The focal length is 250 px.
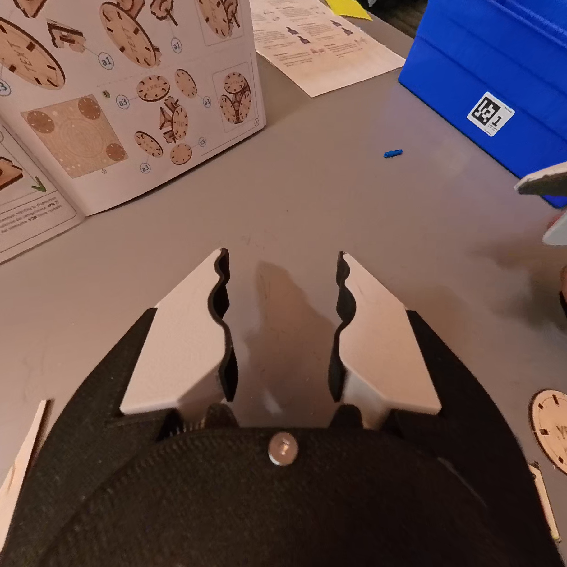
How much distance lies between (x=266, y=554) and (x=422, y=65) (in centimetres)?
46.3

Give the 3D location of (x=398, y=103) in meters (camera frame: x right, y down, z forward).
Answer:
(0.153, -0.240, 0.325)

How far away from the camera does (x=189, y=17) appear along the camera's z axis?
16.1 centimetres

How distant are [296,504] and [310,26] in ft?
1.810

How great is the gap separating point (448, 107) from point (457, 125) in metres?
0.026

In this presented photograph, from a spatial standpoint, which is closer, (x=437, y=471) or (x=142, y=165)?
(x=437, y=471)

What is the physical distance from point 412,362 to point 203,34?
0.787ft

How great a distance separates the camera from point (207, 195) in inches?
8.20

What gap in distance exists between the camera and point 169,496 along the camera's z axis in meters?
0.045

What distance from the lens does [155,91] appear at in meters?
0.168

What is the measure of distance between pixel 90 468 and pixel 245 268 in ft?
0.470

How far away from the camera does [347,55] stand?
0.358m

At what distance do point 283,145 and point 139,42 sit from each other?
0.439 ft

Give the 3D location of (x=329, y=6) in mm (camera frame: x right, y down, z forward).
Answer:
(79, -481, 422)

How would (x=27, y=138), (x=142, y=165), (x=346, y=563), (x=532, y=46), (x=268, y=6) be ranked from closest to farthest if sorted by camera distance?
(x=346, y=563)
(x=27, y=138)
(x=142, y=165)
(x=532, y=46)
(x=268, y=6)

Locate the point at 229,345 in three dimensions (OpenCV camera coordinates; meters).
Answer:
(-0.017, 0.019, 0.078)

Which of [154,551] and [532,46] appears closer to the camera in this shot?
[154,551]

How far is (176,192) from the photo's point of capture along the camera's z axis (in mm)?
204

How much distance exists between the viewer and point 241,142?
0.243m

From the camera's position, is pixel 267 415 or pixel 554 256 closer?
pixel 267 415

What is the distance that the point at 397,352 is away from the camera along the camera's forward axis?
75 millimetres

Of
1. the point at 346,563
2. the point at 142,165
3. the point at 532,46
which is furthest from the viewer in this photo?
the point at 532,46

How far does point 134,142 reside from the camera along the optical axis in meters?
0.174
